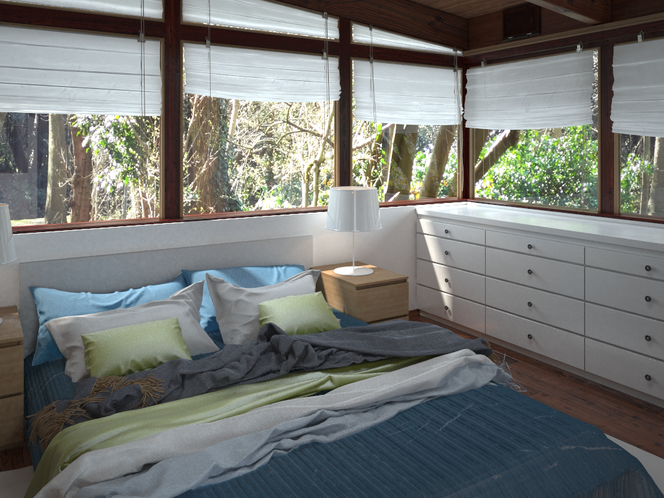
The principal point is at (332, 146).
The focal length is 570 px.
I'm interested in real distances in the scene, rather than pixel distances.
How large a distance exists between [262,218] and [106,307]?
3.95 feet

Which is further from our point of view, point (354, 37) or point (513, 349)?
point (354, 37)

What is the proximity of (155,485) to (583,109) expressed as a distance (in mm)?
3546

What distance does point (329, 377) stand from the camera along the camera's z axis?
2486mm

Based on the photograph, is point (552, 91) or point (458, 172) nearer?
point (552, 91)

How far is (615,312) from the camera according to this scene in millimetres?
3205

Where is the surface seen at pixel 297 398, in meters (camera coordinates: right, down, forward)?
(-0.14, 1.02, 2.30)

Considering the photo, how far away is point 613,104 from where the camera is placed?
386 cm

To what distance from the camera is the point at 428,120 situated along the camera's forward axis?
4.90 meters

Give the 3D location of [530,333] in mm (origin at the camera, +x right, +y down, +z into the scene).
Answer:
(1299, 1224, 3697)

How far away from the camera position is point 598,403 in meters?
3.07

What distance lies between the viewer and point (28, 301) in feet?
10.3

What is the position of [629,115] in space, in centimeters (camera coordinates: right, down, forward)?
(198, -21, 376)

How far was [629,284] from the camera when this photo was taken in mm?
3138

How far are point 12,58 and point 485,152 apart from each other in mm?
3664

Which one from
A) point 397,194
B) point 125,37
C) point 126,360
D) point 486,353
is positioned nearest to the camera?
point 126,360

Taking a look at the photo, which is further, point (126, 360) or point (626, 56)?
point (626, 56)

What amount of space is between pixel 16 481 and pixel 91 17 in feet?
8.09

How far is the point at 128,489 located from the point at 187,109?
2512 mm

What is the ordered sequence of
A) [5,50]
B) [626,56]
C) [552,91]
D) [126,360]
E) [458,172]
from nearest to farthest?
[126,360], [5,50], [626,56], [552,91], [458,172]

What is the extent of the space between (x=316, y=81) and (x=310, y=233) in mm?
1145

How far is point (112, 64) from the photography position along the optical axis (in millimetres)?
3533

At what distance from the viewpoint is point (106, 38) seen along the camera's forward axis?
11.5ft
